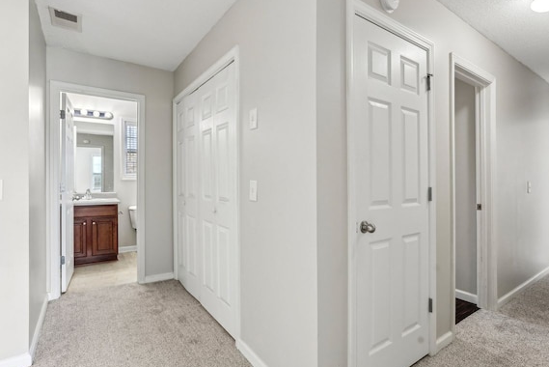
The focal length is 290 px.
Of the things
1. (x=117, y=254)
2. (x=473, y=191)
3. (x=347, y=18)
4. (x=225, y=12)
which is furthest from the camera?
(x=117, y=254)

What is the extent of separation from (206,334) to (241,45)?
2129 mm

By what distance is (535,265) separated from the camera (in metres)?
3.35

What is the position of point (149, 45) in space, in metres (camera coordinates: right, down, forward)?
(-1.23, -1.35, 2.89)

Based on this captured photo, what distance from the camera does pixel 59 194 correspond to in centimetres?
293

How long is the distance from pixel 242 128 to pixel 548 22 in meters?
2.63

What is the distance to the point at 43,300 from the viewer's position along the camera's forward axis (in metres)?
2.59

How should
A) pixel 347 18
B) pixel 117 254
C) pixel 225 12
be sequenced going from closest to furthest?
pixel 347 18, pixel 225 12, pixel 117 254

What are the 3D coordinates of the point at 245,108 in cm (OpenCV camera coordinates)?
(-20, -50, 198)

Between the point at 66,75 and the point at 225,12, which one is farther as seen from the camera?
the point at 66,75

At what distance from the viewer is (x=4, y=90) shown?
1795 mm

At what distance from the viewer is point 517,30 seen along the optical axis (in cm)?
245

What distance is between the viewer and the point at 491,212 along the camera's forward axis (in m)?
2.63

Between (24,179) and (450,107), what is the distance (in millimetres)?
2890

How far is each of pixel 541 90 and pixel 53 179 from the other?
5576 millimetres

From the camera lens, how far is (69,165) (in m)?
3.40

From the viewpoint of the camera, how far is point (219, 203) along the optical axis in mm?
2411

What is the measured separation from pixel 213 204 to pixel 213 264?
1.68 feet

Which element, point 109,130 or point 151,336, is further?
point 109,130

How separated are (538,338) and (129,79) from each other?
4.43m

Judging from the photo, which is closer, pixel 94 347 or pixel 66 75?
pixel 94 347

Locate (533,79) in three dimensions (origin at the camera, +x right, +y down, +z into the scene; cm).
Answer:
(299, -120, 336)

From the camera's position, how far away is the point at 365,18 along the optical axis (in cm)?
156
